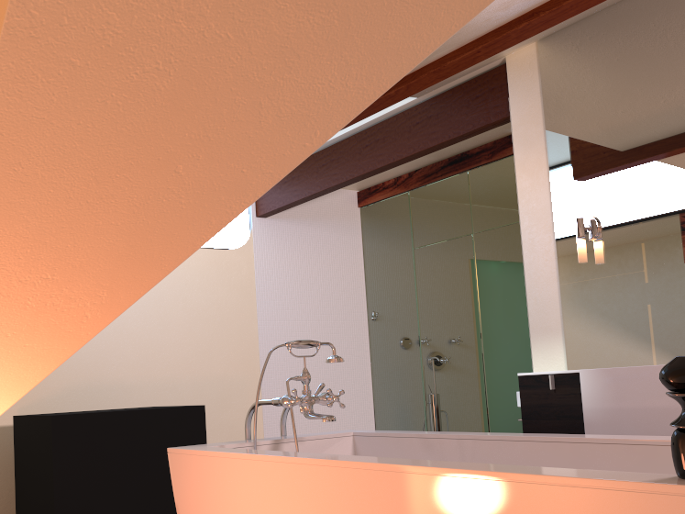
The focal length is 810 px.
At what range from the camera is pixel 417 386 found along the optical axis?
6370 millimetres

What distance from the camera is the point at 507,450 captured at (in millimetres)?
2489

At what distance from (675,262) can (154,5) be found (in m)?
2.77

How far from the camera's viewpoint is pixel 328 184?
5.70 metres

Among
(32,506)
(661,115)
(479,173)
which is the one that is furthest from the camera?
(479,173)

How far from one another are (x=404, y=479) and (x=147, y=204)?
2.70 feet

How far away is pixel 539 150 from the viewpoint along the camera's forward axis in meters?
4.12

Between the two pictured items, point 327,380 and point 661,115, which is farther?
point 327,380

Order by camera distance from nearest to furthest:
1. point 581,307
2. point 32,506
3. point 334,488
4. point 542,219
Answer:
point 334,488 < point 581,307 < point 542,219 < point 32,506

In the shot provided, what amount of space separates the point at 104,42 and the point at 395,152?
3.90 meters

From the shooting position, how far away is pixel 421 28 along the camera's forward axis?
1.47 meters

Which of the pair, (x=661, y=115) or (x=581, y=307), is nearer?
(x=661, y=115)

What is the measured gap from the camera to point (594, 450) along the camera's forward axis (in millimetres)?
2215

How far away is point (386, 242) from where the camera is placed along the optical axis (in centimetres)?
680

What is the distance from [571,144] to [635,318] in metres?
0.92

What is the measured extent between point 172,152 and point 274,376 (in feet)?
16.3

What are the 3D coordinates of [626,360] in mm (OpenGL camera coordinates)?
(1280, -462, -3580)

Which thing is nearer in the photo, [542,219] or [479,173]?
[542,219]

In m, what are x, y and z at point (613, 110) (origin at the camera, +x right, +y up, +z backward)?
(1.25, 0.67, -3.75)

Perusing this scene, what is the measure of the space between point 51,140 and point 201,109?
9.9 inches

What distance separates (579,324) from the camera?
3810mm

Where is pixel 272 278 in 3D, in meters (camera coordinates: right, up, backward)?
(-0.55, -0.17, -6.49)

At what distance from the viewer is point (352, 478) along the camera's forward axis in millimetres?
1973
